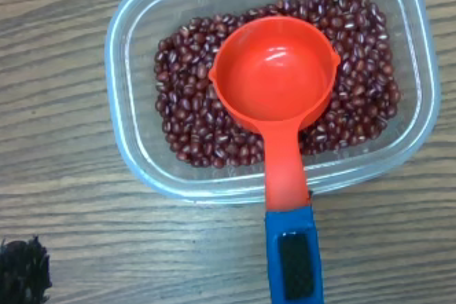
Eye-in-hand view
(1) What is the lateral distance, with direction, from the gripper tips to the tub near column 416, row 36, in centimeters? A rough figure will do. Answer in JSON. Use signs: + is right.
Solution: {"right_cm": 7}
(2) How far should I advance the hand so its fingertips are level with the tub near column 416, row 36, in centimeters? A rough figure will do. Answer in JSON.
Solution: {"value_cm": 14}
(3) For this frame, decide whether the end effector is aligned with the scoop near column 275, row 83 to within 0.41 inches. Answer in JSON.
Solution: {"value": false}
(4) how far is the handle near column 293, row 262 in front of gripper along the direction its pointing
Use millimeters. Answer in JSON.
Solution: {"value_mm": 73}
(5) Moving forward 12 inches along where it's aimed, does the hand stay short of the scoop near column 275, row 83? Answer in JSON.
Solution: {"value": false}
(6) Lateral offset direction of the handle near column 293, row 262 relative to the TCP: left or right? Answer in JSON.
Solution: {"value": "right"}
